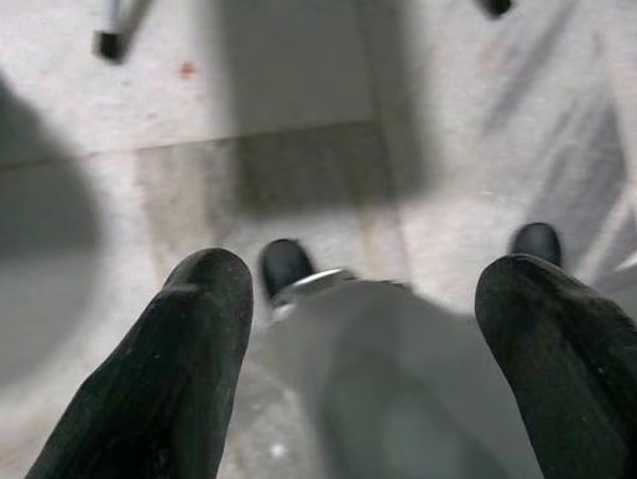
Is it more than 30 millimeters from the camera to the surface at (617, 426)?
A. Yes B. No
A
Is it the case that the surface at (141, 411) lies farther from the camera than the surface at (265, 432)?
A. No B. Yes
A
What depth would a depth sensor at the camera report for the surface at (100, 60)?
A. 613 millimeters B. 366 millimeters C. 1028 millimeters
A
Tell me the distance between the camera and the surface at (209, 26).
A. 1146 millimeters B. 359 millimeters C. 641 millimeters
C
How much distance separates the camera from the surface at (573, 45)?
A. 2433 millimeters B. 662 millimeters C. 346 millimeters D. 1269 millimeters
B
